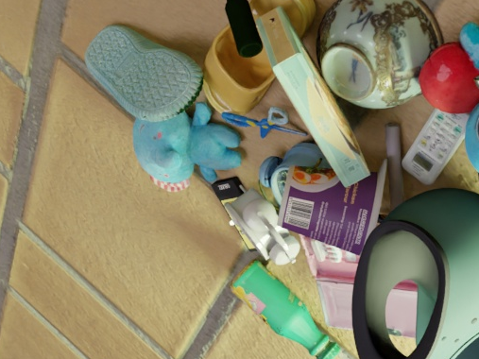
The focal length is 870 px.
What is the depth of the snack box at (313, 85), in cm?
106.3
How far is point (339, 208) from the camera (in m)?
1.073
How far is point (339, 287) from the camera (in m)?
1.264
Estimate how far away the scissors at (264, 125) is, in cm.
122.3
